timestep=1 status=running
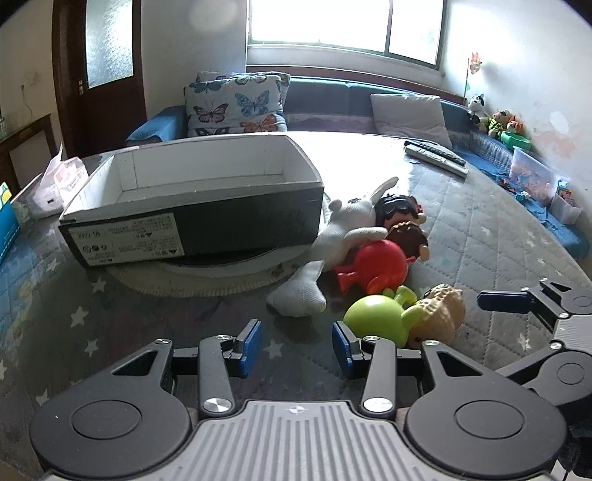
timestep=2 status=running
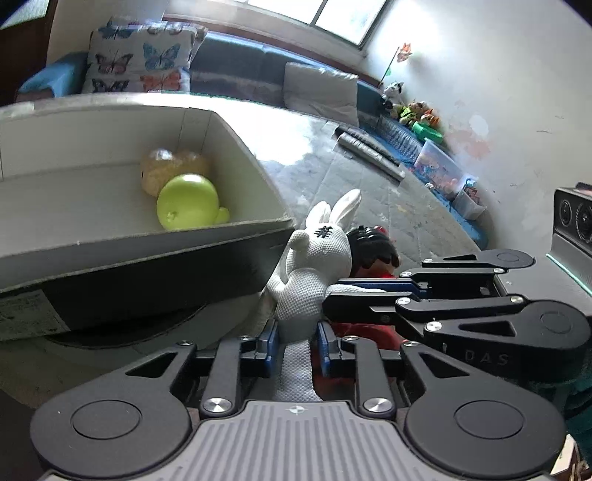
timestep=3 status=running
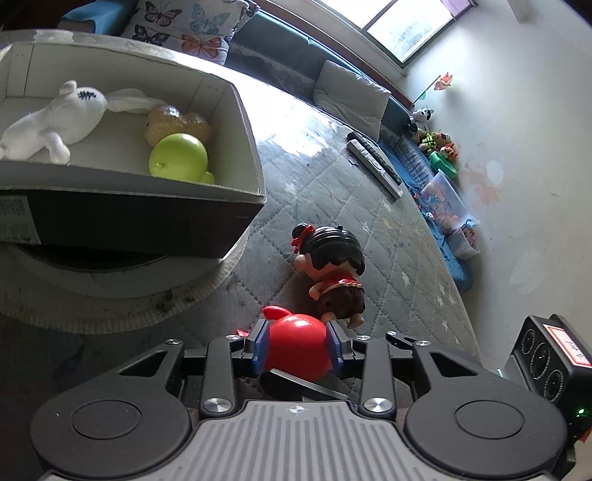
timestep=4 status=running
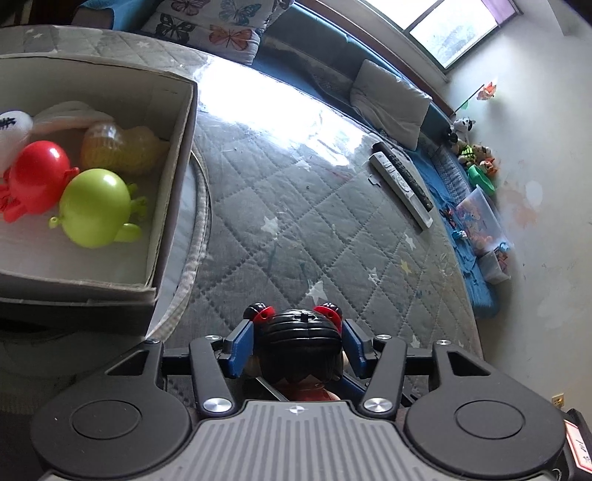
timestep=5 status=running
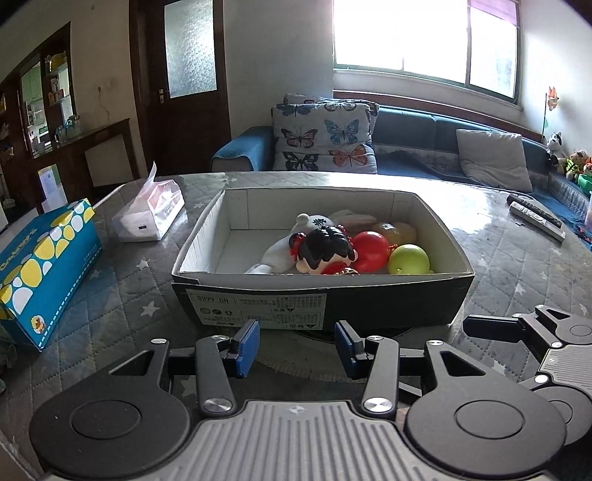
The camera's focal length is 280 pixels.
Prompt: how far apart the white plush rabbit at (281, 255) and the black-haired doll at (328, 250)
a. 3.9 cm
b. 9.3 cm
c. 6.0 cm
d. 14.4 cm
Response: c. 6.0 cm

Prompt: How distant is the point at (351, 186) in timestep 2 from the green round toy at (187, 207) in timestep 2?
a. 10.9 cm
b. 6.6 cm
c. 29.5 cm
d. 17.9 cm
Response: c. 29.5 cm

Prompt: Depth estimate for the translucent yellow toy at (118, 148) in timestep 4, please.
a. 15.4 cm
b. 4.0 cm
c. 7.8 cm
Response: a. 15.4 cm

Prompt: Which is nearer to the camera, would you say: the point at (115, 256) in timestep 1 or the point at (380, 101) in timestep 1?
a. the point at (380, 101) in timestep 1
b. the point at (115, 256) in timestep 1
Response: b. the point at (115, 256) in timestep 1

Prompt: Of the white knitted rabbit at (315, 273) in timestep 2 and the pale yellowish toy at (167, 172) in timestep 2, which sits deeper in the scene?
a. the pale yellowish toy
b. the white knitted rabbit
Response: a. the pale yellowish toy

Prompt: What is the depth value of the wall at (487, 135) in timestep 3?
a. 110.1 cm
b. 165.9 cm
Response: b. 165.9 cm

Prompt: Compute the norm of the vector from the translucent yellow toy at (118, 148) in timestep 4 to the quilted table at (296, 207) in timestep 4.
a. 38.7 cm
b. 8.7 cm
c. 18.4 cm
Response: c. 18.4 cm

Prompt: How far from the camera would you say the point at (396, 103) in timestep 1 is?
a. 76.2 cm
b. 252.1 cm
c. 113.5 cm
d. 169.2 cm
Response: d. 169.2 cm

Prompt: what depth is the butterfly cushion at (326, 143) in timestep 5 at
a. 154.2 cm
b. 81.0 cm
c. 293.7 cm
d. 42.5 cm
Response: a. 154.2 cm

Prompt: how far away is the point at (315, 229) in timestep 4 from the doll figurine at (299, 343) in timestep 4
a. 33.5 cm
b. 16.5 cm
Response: b. 16.5 cm

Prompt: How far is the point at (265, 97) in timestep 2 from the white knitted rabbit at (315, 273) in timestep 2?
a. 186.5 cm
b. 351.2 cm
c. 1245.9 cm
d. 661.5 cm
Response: a. 186.5 cm

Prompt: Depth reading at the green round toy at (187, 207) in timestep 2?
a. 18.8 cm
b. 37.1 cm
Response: a. 18.8 cm

